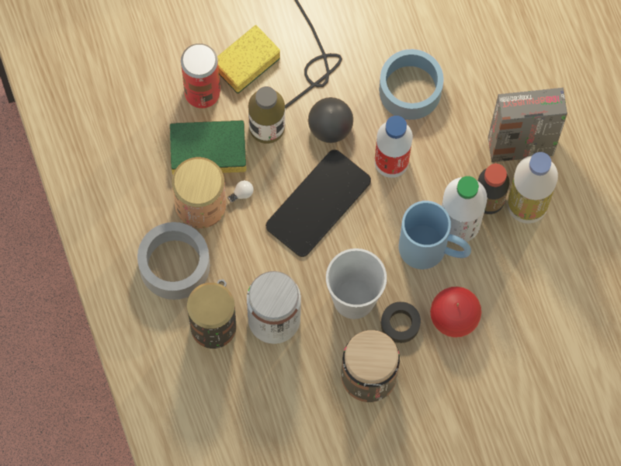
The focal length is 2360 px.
Operator: need width of the can at (200,75)
Tell me briefly.
Robot: In reality, the can at (200,75) is 0.05 metres wide.
Operator: Does the ball at (331,119) measure less than 0.04 metres from side to side? Write 1 for yes and 0 for no.
Robot: 0
